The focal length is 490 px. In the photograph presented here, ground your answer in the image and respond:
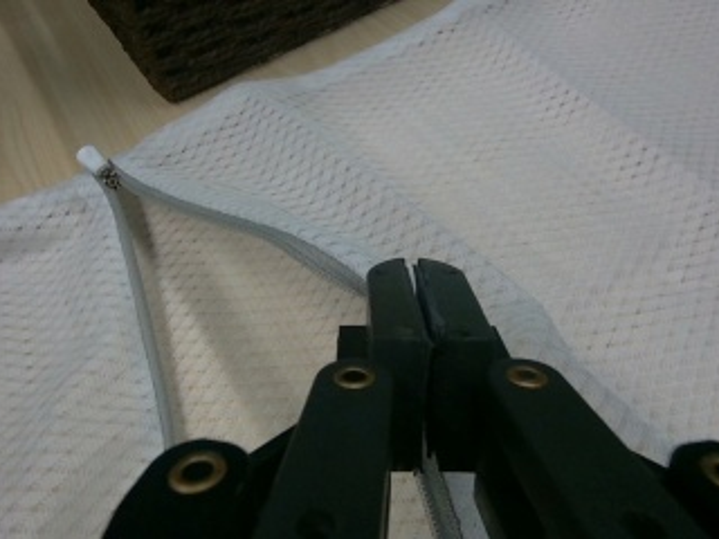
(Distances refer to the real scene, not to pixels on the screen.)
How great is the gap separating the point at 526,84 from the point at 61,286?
24.9cm

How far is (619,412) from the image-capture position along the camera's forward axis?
0.165 metres

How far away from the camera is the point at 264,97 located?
9.91 inches

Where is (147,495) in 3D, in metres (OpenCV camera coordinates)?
(-0.023, 0.025, 0.054)

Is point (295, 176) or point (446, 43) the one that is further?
point (446, 43)

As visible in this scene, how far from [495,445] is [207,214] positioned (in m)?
0.170

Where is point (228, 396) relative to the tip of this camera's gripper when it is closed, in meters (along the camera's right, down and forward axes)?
(-0.059, 0.040, 0.068)

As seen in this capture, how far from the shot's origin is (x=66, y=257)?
219mm

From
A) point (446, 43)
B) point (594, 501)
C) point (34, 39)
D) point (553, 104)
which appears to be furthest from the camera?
point (34, 39)

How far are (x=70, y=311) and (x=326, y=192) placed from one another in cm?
11.9

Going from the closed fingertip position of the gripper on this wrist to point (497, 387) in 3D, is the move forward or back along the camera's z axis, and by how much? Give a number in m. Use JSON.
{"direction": "back", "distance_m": 0.043}

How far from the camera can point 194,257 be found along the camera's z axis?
21.2cm

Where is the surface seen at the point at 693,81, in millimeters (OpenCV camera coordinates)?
(177, -100, 254)

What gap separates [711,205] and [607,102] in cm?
7.5

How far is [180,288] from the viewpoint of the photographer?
20.6 cm

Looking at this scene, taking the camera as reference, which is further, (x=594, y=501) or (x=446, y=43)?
(x=446, y=43)

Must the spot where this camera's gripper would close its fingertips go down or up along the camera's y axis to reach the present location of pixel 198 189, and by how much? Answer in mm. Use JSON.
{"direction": "up", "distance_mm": 42}

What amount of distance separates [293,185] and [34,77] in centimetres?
19.7

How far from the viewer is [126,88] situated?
286 millimetres

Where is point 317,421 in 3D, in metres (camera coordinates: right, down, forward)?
(-0.005, 0.020, 0.063)

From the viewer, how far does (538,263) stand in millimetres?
204

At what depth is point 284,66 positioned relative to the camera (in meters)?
0.286

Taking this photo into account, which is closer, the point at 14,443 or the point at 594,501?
the point at 594,501

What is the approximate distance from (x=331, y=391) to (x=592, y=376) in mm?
139

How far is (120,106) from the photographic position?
27.8 centimetres

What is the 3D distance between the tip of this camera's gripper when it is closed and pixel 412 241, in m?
0.090

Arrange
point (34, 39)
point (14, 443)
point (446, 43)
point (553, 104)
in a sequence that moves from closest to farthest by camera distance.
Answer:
1. point (14, 443)
2. point (553, 104)
3. point (446, 43)
4. point (34, 39)
